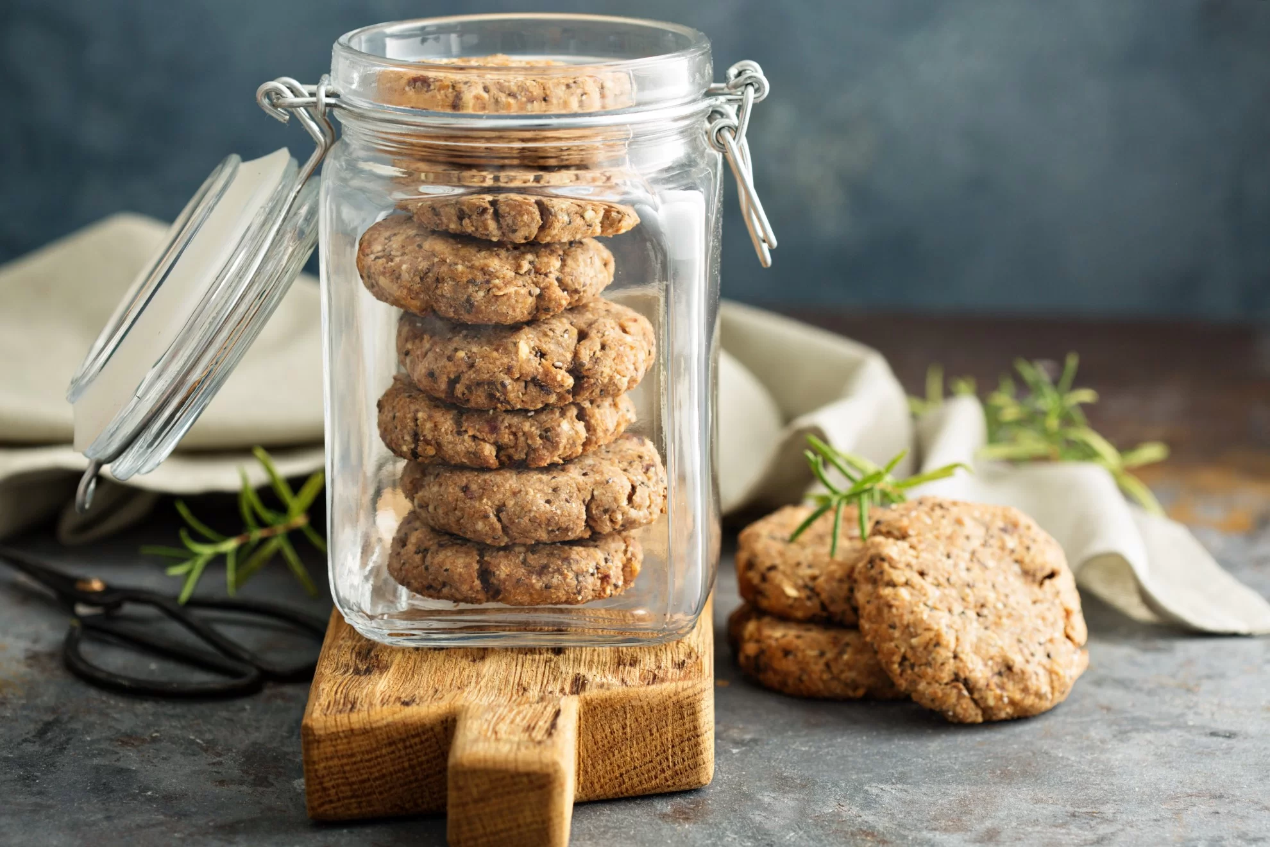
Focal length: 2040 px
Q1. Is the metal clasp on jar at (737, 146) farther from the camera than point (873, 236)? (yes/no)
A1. no

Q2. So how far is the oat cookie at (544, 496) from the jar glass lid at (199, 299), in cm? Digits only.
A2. 10.6

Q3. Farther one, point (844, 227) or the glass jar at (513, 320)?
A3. point (844, 227)

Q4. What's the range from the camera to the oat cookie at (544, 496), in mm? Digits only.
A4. 529

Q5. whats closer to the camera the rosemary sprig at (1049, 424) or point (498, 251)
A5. point (498, 251)

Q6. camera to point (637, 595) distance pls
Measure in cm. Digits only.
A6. 56.7

